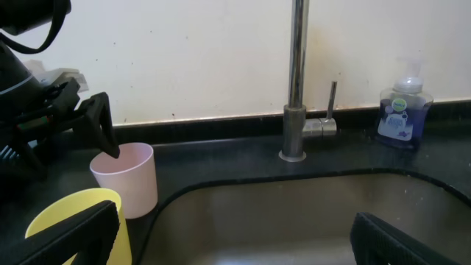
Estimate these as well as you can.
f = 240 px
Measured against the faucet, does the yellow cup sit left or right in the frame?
Left
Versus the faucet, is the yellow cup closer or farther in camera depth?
Closer
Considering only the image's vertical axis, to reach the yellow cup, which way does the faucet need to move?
Down
